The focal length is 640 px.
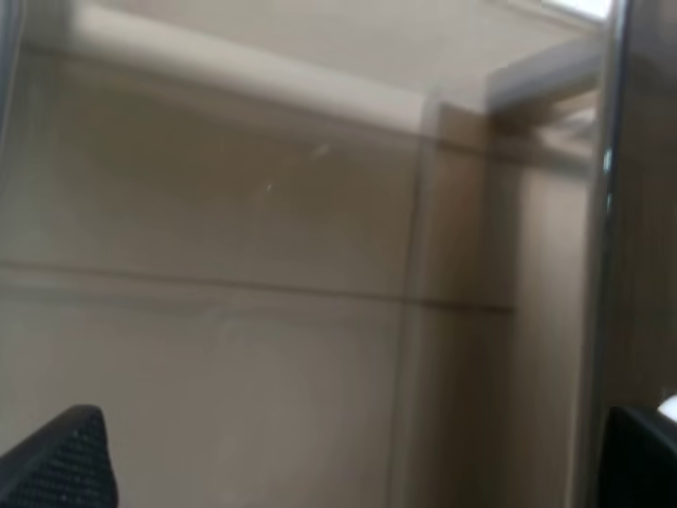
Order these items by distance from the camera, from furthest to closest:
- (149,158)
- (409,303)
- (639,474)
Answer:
(409,303), (149,158), (639,474)

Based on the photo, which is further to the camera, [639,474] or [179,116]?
[179,116]

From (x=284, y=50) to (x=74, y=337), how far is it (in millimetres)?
125

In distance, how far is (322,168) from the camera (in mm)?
249

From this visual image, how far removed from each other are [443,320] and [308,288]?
0.065 m

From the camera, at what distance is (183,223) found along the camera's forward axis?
0.224 m

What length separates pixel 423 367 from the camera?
271 millimetres

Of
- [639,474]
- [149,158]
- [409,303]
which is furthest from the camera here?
[409,303]

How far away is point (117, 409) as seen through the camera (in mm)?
217

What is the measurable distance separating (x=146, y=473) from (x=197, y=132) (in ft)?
0.391

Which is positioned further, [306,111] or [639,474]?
[306,111]

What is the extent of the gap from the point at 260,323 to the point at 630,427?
0.151 metres

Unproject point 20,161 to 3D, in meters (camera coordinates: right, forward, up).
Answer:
(-0.099, 0.201, 0.029)

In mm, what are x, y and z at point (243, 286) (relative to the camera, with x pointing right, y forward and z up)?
(-35, 235, -11)

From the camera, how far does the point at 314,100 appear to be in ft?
0.814

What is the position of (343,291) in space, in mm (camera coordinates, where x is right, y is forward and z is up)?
(1, 257, -14)

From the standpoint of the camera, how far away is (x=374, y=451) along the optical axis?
26.1 centimetres

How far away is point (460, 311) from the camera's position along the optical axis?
0.280 metres

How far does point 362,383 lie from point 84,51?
15.6cm

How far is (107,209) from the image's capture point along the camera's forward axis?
0.698ft

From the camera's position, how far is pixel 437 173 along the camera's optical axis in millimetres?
273

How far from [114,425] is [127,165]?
0.087 m

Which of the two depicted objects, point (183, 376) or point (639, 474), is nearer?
point (639, 474)
